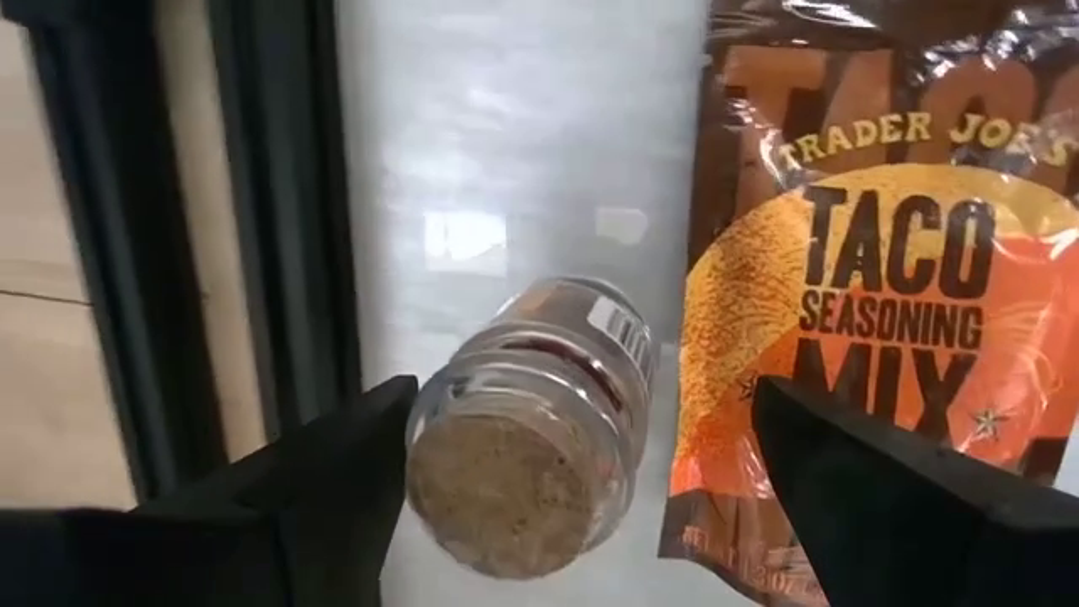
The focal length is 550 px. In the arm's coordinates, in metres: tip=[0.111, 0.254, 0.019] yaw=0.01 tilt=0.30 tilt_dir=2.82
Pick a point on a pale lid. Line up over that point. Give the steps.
Pale lid: pixel (526, 447)
Spot straight below the gripper: (593, 403)
Error right in the picture ≈ -0.003 m
Error up in the picture ≈ 0.006 m (measured parallel to the ground, though from here the point appears below the landing spot)
Picture right, in the arm's axes = (cos(yaw), sin(yaw)) = (cos(0.01), sin(0.01)) = (1.000, 0.010)
Picture up, in the arm's axes = (-sin(yaw), cos(yaw)) = (-0.010, 1.000)
Move = error right × picture right + error up × picture up = -0.003 × (1.000, 0.010) + 0.006 × (-0.010, 1.000) = (-0.003, 0.006) m
New position = tip + move = (0.111, 0.254) + (-0.003, 0.006) = (0.108, 0.260) m
Distance to move = √((-0.003)² + 0.006²) = 0.007 m
Already lined up (within 0.02 m)? 0.007 < 0.02, so yes
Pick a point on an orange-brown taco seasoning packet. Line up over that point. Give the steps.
Orange-brown taco seasoning packet: pixel (877, 304)
Spot straight below the gripper: (593, 403)
Error right in the picture ≈ 0.053 m
Error up in the picture ≈ 0.019 m
Picture right, in the arm's axes = (cos(yaw), sin(yaw)) = (cos(0.01), sin(0.01)) = (1.000, 0.010)
Picture up, in the arm's axes = (-sin(yaw), cos(yaw)) = (-0.010, 1.000)
Move = error right × picture right + error up × picture up = 0.053 × (1.000, 0.010) + 0.019 × (-0.010, 1.000) = (0.053, 0.020) m
New position = tip + move = (0.111, 0.254) + (0.053, 0.020) = (0.164, 0.274) m
Distance to move = √(0.053² + 0.020²) = 0.057 m
Already lined up (within 0.02 m)? 0.057 ≥ 0.02, so no
